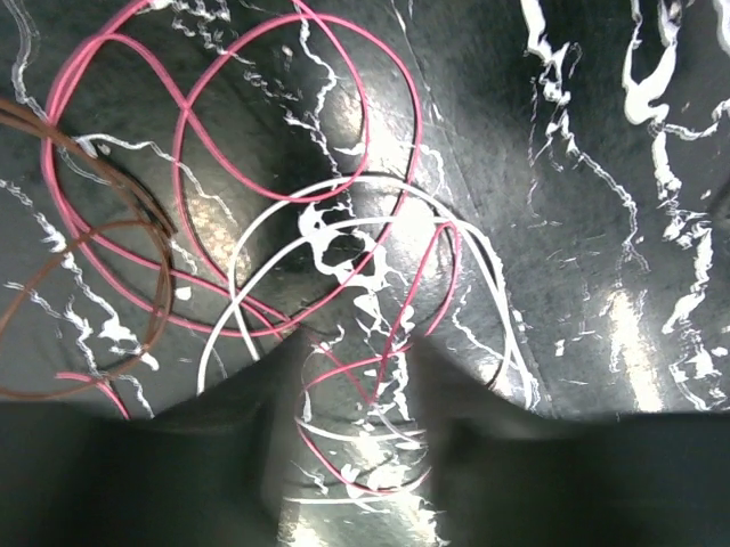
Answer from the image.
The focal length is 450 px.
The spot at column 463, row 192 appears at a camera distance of 0.168 m.
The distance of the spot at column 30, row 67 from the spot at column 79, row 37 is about 0.018 m.
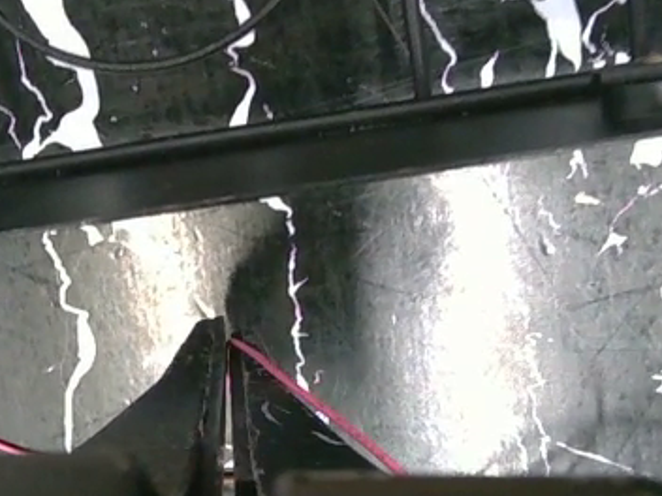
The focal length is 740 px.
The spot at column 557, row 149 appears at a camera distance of 0.093 m.
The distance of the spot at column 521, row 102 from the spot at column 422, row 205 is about 0.046 m.
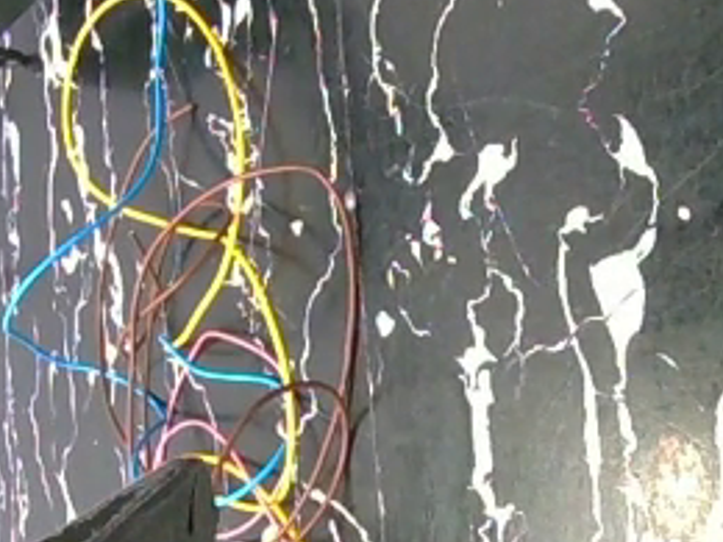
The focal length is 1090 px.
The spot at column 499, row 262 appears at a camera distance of 0.252 m.
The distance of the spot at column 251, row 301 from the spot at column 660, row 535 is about 0.164 m.
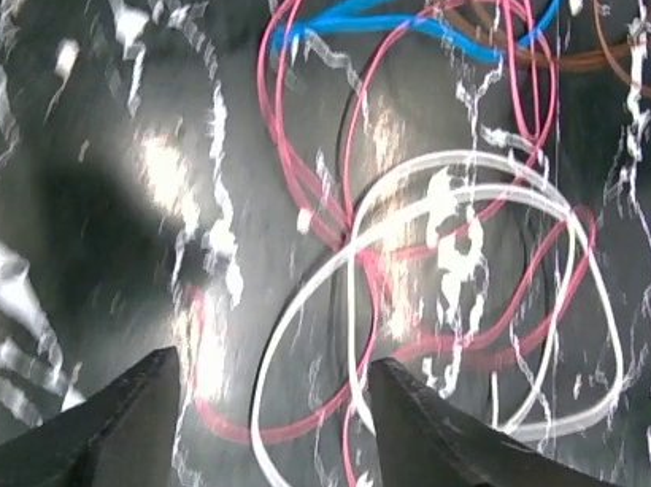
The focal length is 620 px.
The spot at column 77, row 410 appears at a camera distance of 0.099 m.
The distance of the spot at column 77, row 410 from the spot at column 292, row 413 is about 0.139 m.
